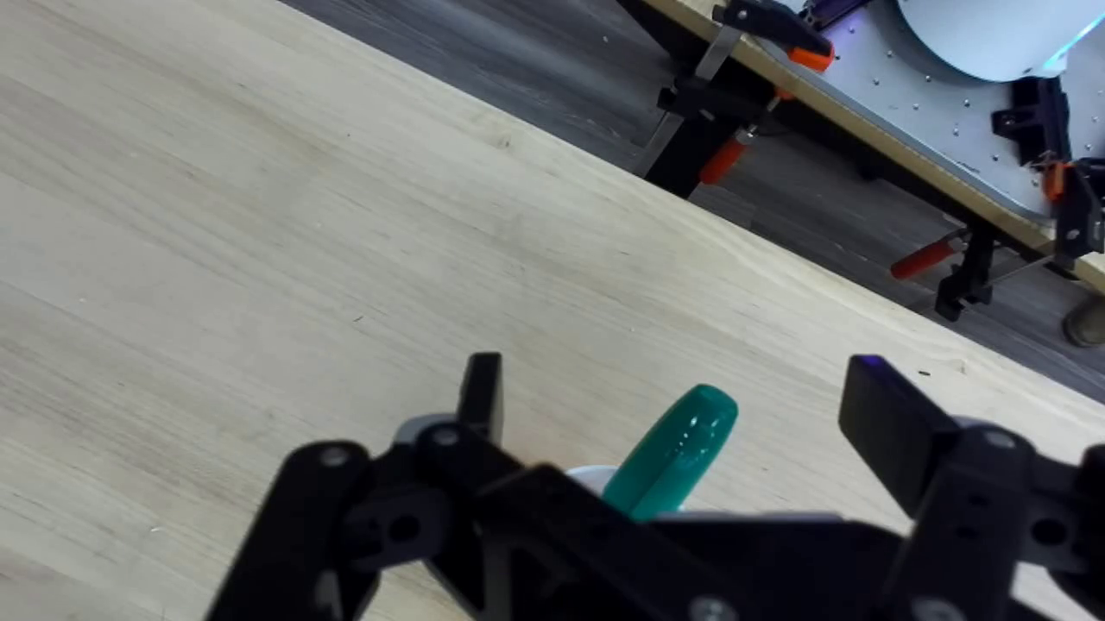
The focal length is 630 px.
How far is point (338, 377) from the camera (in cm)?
28.0
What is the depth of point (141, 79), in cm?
31.0
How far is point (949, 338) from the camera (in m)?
0.361
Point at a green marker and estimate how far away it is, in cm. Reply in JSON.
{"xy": [658, 475], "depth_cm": 18.4}
